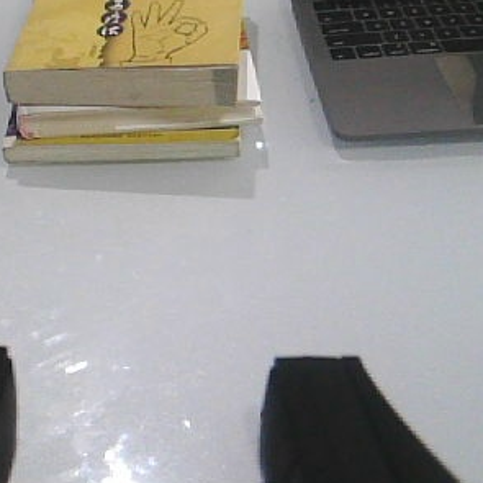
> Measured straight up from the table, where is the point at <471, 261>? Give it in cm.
About 0.0 centimetres
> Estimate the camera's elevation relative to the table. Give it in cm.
About 31.8 centimetres
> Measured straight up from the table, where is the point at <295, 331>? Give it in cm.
About 0.0 centimetres
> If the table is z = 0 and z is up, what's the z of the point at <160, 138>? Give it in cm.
About 1.6 centimetres
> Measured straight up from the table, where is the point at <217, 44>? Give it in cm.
About 7.0 centimetres
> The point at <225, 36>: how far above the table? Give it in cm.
About 6.9 centimetres
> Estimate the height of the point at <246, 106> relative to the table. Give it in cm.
About 3.2 centimetres
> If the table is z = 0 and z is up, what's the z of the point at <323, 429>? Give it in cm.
About 23.5 centimetres
